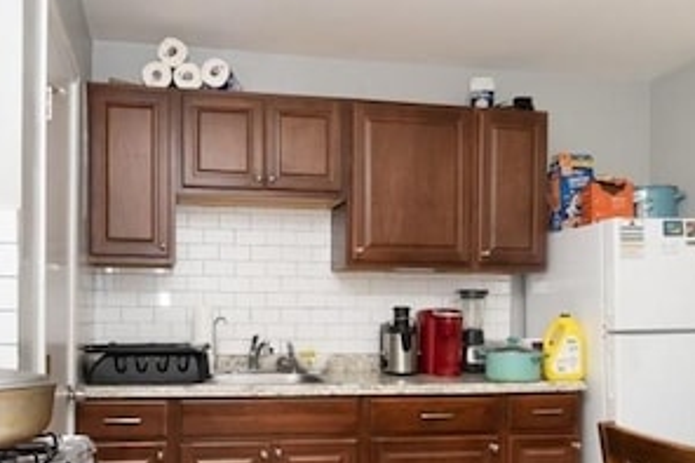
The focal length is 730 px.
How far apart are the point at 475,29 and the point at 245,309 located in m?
1.64

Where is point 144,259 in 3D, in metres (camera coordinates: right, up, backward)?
(-0.86, -0.13, -3.08)

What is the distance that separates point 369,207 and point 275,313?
700 millimetres

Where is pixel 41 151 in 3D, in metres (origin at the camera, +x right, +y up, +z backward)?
(-0.82, 0.21, -1.97)

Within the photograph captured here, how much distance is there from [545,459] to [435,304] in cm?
96

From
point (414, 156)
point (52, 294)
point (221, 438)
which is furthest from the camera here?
point (414, 156)

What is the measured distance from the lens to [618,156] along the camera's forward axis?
13.4ft

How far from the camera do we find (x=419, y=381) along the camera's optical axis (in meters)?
3.10

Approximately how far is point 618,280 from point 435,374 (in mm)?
909

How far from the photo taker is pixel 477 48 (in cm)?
360

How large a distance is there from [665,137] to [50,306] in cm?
326

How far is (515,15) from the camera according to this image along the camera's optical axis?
324cm

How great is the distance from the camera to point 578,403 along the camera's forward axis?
3.15 m

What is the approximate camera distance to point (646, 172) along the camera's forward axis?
13.5 ft

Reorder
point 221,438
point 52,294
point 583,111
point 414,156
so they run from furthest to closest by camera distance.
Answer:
point 583,111, point 414,156, point 221,438, point 52,294

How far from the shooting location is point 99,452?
2653mm

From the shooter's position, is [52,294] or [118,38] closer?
[52,294]

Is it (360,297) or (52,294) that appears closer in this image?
(52,294)

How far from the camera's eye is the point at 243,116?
320 centimetres

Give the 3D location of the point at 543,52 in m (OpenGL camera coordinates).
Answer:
(0.96, 0.86, -3.71)

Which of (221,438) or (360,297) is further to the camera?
(360,297)

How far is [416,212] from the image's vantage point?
332cm

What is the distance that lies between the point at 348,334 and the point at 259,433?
2.90 ft
